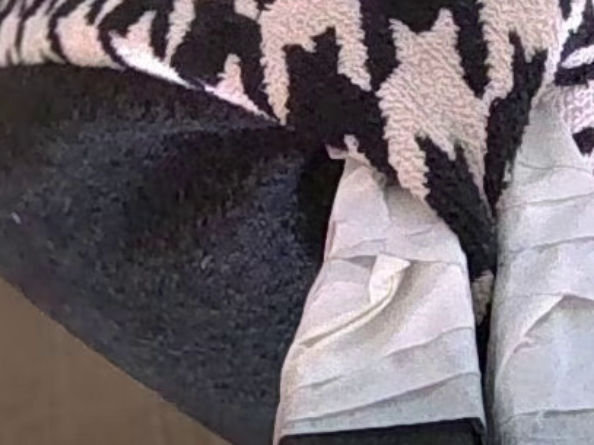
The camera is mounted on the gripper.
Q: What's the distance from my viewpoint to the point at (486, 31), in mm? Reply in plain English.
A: The camera depth at the point at (486, 31) is 96 mm.
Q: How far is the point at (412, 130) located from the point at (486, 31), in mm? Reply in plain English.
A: The real-world distance between the point at (412, 130) and the point at (486, 31) is approximately 13 mm.
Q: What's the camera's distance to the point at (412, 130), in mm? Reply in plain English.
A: Relative to the camera, the point at (412, 130) sits at a depth of 97 mm.
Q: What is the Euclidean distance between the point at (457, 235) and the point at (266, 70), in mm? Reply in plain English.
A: Going straight from the point at (457, 235) to the point at (266, 70) covers 30 mm.
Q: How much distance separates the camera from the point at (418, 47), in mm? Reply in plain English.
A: In this image, the depth of the point at (418, 47) is roughly 98 mm.
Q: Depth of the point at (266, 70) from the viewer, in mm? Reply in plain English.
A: The camera sees the point at (266, 70) at a depth of 111 mm.
